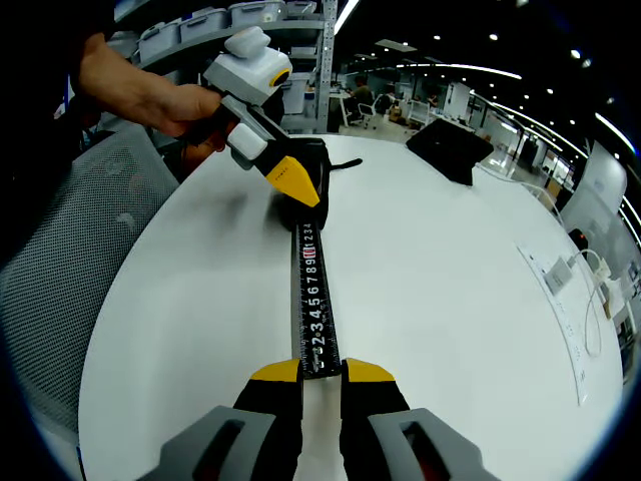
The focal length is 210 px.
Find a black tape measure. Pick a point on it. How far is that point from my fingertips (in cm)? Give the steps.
Where the fingertips would meet: at (329, 352), depth ≈ 12.5 cm
Black tape measure: at (316, 333), depth ≈ 12.3 cm
Ahead = object depth − fingertip depth = 12.3 − 12.5 = -0.2 cm
Right of the fingertips ≈ -0.8 cm
Down from the fingertips ≈ -1.4 cm
Straight-line distance = √(ahead² + right² + down²) = √((-0.2)² + (-0.8)² + (-1.4)²) = 1.6 cm
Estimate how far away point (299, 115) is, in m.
0.992
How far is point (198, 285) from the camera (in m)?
0.168
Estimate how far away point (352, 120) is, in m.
3.689
